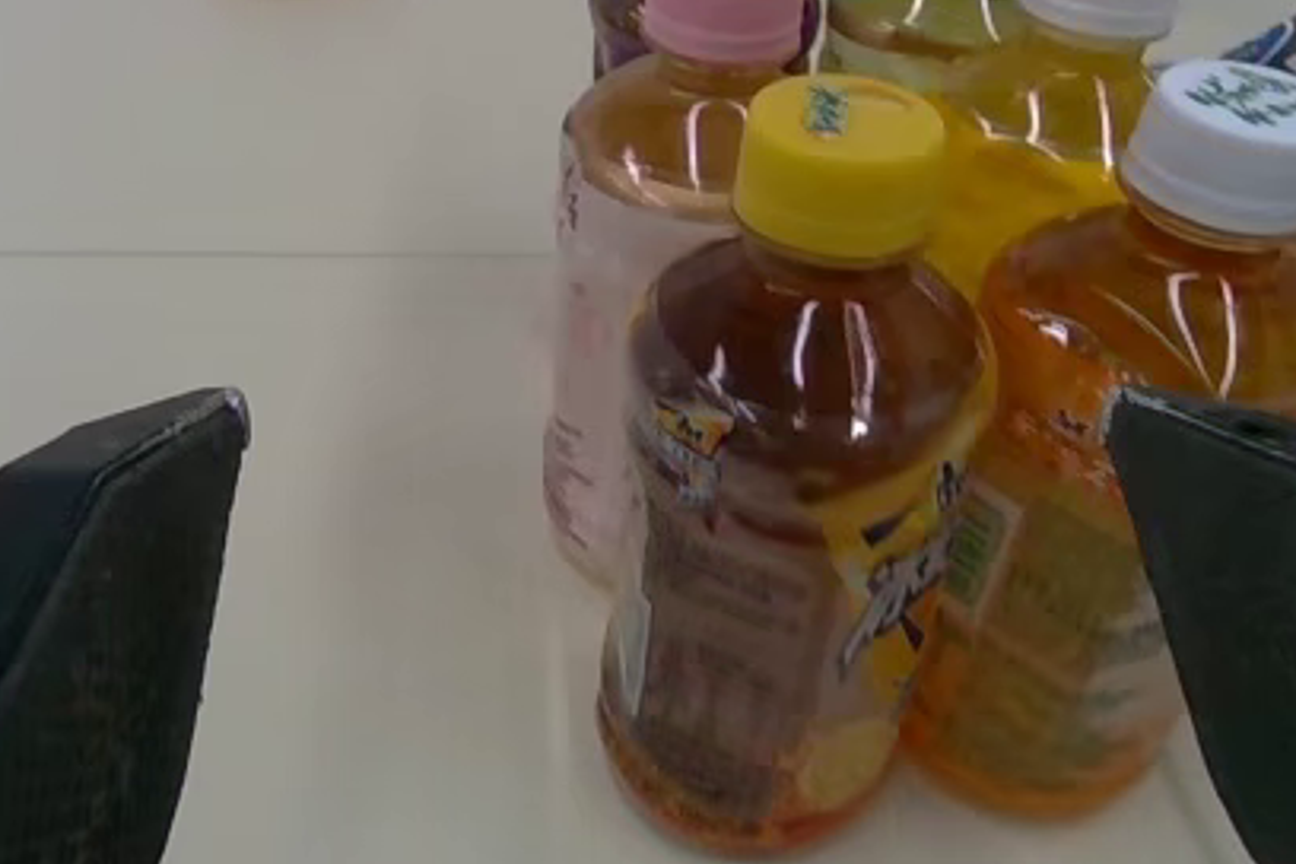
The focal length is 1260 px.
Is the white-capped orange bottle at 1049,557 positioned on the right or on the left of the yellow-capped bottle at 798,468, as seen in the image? right
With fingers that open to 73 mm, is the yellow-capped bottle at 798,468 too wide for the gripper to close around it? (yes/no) no
